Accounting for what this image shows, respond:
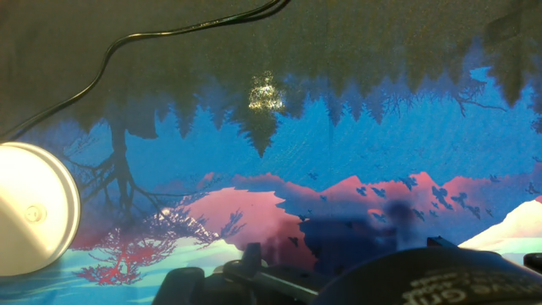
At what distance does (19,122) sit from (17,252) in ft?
0.46

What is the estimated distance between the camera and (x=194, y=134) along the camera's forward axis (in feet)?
1.40

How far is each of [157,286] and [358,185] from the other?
25.2 cm

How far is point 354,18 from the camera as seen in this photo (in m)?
0.42

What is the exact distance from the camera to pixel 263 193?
1.399 feet

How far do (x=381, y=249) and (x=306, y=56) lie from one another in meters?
0.23

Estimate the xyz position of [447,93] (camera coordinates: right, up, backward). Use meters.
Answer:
(0.189, 0.067, -0.425)

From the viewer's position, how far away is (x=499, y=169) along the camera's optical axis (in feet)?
1.40

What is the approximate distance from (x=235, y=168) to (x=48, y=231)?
20.6 cm

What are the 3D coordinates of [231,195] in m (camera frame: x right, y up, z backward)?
(-0.050, -0.046, -0.426)

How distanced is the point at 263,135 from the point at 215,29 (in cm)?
12.9

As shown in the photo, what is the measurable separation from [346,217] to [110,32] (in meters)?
0.33

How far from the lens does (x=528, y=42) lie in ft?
1.39

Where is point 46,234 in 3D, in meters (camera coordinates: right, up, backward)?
(-0.242, -0.084, -0.404)

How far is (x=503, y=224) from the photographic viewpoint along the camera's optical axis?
0.43 meters

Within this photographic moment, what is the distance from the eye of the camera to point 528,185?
0.43 metres

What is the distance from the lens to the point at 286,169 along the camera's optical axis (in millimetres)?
426

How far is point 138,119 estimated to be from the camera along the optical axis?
0.42 meters
